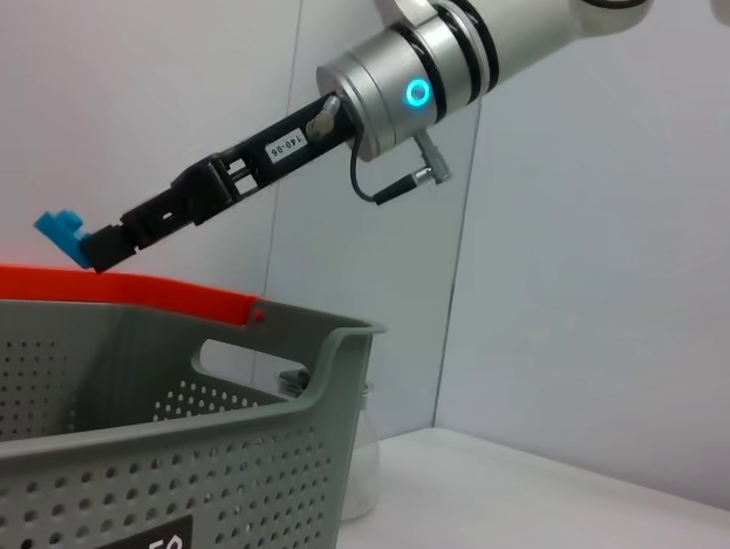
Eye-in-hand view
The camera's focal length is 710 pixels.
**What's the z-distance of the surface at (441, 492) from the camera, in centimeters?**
74.7 cm.

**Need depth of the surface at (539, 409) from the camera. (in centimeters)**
The camera is 96.3 cm from the surface at (539, 409).

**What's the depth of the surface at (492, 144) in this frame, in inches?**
Roughly 40.5 in from the viewpoint.

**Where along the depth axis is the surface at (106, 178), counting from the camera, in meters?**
Depth: 0.548 m.

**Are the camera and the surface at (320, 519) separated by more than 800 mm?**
no

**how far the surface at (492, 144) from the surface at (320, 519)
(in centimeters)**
approx 74.1 cm

